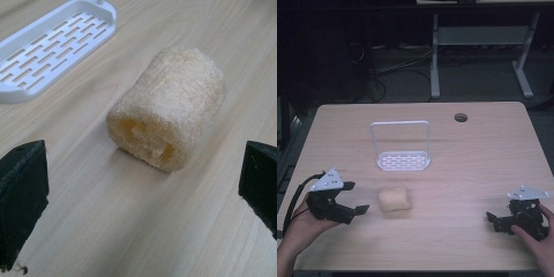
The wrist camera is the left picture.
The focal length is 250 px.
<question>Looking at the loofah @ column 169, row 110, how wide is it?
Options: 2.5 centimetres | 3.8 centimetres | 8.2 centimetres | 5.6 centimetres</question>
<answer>5.6 centimetres</answer>
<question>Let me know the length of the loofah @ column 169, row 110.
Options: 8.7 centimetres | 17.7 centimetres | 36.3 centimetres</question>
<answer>8.7 centimetres</answer>
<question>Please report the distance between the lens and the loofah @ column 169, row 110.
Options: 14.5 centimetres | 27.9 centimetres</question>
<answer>14.5 centimetres</answer>
